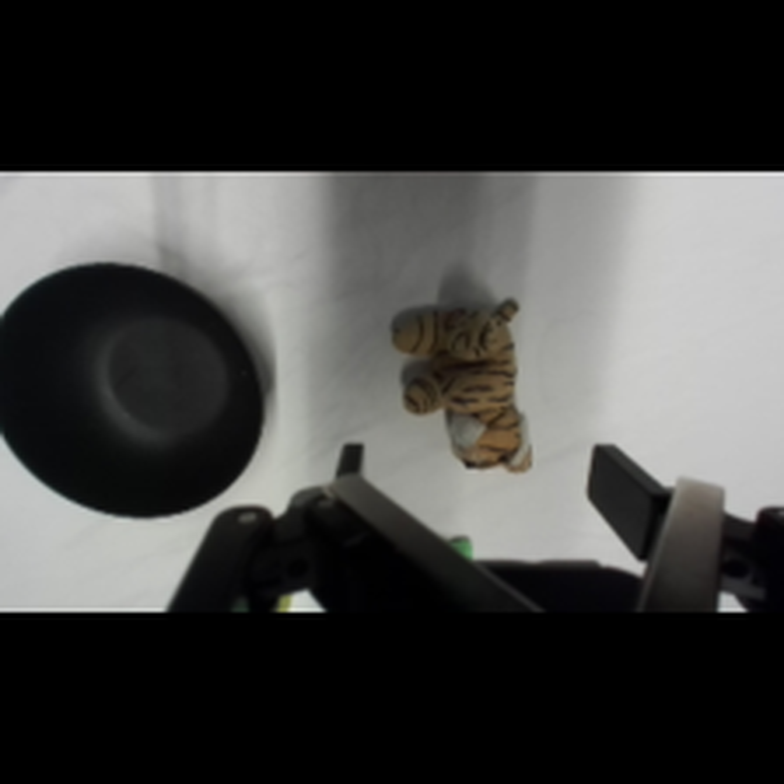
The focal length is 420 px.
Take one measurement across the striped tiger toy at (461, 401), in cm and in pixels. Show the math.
Real size ≈ 13.4 cm
Edge pixels: (452, 301), (468, 468)
Apparent size = √((468 - 452)² + (468 - 301)²) = 168 px
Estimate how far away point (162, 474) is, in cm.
33.1
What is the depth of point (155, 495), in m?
0.315
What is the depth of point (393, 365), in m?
0.349
